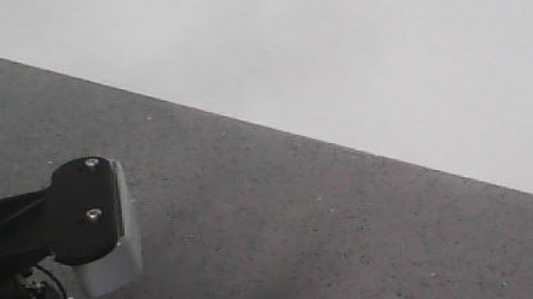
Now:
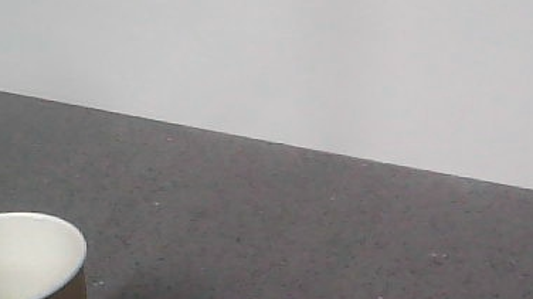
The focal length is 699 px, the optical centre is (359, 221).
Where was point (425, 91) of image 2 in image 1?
[423, 87]
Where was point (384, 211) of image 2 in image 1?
[373, 217]
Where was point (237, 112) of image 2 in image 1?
[222, 91]
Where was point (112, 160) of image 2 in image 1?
[87, 144]
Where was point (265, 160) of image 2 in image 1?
[251, 148]
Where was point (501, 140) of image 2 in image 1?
[501, 143]
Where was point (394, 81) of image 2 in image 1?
[390, 74]
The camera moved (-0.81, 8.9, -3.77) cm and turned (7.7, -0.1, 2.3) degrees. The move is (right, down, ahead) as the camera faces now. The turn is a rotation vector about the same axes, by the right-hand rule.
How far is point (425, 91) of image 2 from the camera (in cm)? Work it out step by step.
Same point in image 1: (423, 87)
Lens distortion: small
With the camera's turn undone = (423, 87) rotated by (-7.7, 0.1, -2.3) degrees = (420, 180)
Shift in y = 180 - 91 = 89 px
Pixels from centre = 180 - 221 = -41 px
Depth = (focal length * move down - pixels from centre * move ahead) / shift = (699 * 8.9 - (-41) * (-3.77)) / 89 = (6221.1 - 154.57) / 89 = 6066.53 / 89 = 68.2 cm
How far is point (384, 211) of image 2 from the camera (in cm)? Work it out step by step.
Same point in image 1: (373, 217)
Lens distortion: small
With the camera's turn undone = (373, 217) rotated by (-7.7, 0.1, -2.3) degrees = (376, 311)
Shift in y = 311 - 211 = 100 px
Pixels from centre = 311 - 221 = 90 px
Depth = (focal length * move down - pixels from centre * move ahead) / shift = (699 * 8.9 - 90 * (-3.77)) / 100 = (6221.1 - (-339.3)) / 100 = 6560.4 / 100 = 65.6 cm
